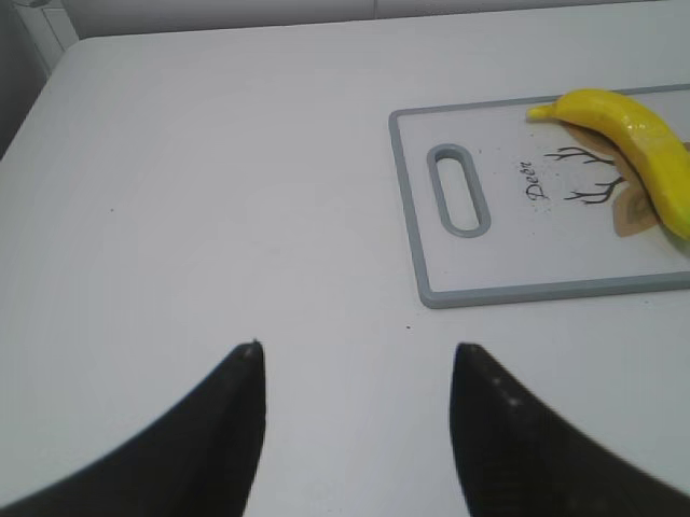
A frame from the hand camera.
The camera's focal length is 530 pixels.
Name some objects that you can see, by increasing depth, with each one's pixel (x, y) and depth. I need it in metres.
- yellow banana: [661, 159]; 0.423 m
- white cutting board: [568, 220]; 0.428 m

